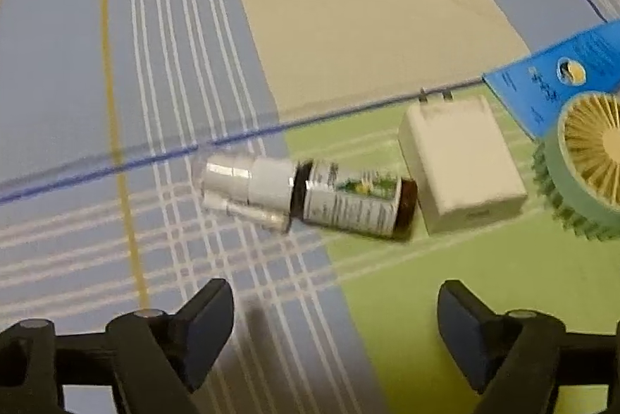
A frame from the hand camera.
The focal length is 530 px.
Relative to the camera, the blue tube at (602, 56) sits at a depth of 27 centimeters.
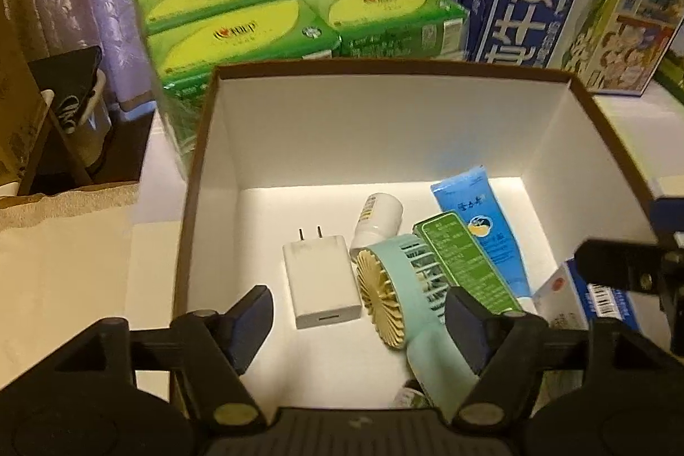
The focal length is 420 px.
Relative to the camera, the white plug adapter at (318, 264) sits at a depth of 26 centimeters.
